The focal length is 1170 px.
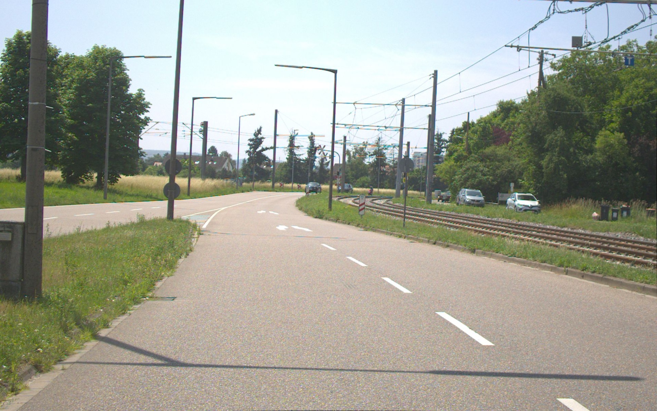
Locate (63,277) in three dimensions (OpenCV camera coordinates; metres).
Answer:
(-3.50, 1.00, 15.60)

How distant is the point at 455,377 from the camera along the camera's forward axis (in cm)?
942

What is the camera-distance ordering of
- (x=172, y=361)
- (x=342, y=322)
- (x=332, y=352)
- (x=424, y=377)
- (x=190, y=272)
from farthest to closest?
(x=190, y=272) > (x=342, y=322) > (x=332, y=352) > (x=172, y=361) > (x=424, y=377)

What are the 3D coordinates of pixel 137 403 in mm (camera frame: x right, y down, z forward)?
(-1317, 1401, 8171)

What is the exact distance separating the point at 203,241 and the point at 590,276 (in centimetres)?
1093

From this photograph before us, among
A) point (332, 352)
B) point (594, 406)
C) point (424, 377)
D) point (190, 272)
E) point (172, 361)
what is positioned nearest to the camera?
point (594, 406)

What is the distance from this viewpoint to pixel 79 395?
8.43m

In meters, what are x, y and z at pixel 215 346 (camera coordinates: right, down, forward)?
(-1.04, 1.36, 11.04)

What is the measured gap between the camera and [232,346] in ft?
36.2

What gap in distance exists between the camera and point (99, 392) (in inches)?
334

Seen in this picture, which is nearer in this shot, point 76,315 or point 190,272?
point 76,315

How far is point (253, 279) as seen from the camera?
1914 cm

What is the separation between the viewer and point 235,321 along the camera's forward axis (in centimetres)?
1331

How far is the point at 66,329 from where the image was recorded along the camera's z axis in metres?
10.5

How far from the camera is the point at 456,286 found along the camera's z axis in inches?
734

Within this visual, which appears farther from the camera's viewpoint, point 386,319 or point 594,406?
point 386,319

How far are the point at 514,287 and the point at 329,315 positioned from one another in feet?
18.4

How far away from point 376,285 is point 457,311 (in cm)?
386

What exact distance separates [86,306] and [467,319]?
14.6ft

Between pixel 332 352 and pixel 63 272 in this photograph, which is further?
pixel 63 272

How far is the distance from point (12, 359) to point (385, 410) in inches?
115

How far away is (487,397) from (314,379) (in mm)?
1484

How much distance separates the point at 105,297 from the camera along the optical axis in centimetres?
1382
